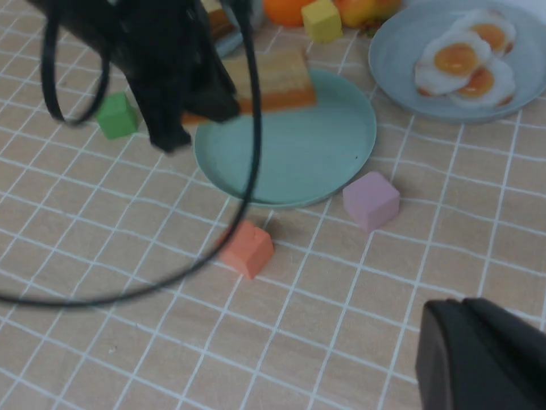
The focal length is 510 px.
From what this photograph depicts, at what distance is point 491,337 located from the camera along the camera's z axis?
0.095 m

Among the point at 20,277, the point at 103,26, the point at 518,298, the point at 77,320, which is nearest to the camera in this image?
the point at 103,26

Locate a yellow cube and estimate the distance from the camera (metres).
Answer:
(321, 19), 0.591 metres

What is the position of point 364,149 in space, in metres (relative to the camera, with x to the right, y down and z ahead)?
(0.090, -0.055, 0.515)

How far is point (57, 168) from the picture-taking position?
0.575 meters

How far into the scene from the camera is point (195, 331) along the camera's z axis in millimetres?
442

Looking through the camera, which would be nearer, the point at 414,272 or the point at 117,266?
the point at 414,272

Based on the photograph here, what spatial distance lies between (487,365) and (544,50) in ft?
1.806

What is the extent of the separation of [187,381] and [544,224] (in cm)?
32.8

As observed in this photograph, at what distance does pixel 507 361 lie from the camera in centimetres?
9.0

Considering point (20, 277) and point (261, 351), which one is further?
point (20, 277)

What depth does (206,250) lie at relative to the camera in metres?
0.486

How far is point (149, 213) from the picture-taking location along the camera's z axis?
52.0cm

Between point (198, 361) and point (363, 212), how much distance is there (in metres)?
0.189

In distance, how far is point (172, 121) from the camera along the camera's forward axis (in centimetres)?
33.9

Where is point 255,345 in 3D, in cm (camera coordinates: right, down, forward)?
(-1.4, 11.7, 42.7)

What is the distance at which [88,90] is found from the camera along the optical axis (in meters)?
0.643

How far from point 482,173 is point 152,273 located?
1.050ft
